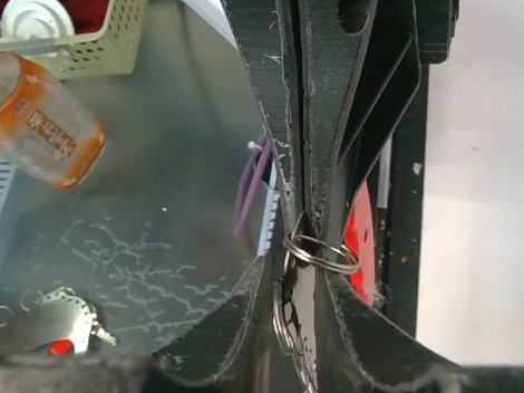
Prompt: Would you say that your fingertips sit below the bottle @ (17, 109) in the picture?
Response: yes

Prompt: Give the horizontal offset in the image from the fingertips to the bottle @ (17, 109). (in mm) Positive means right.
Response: -266

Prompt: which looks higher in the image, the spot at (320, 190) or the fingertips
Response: the spot at (320, 190)

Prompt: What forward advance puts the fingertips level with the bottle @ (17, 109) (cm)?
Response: 28.1

